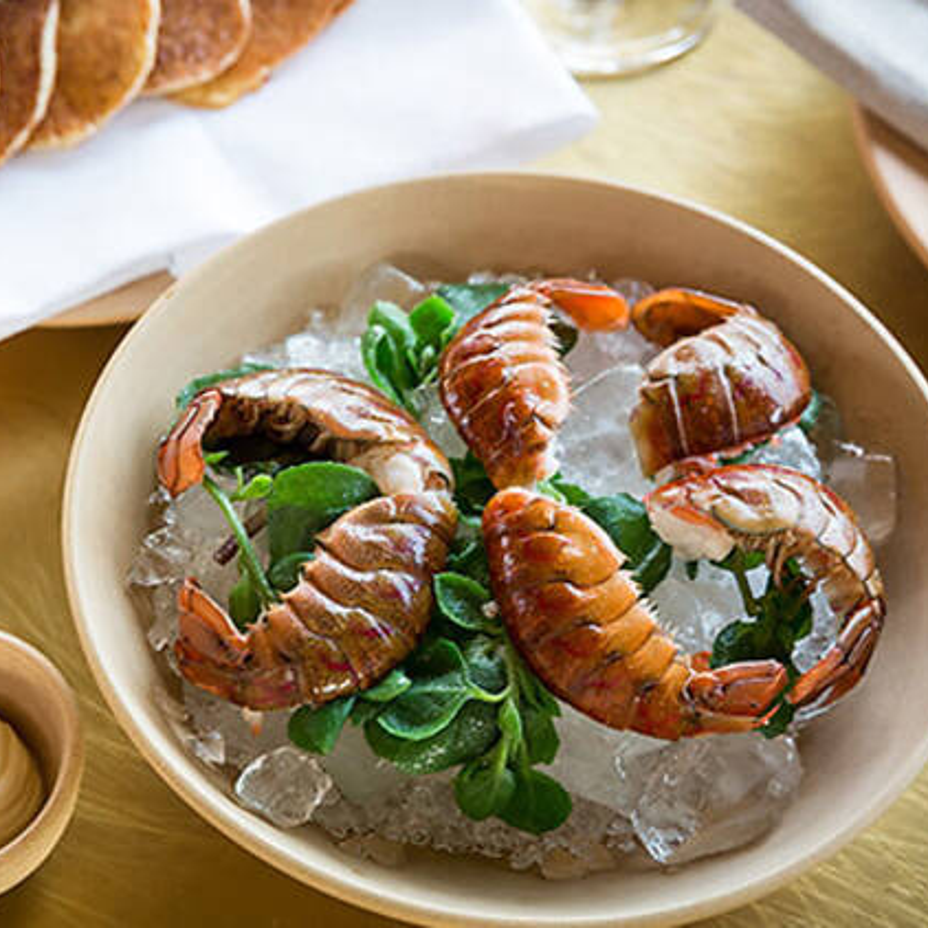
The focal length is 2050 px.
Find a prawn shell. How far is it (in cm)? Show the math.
Location: (605, 627)
Edge pixels: (484, 522), (735, 731)
Size in pixels = sqrt((735 - 484)^2 + (731 - 522)^2) = 327 px
Actual size: about 8.1 cm
Depth = focal length * actual size / size in pixels = 2050 * 8.1 / 327 = 50.8 cm
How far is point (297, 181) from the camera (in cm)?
69.1
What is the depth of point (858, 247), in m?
0.694
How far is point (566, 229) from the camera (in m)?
0.605
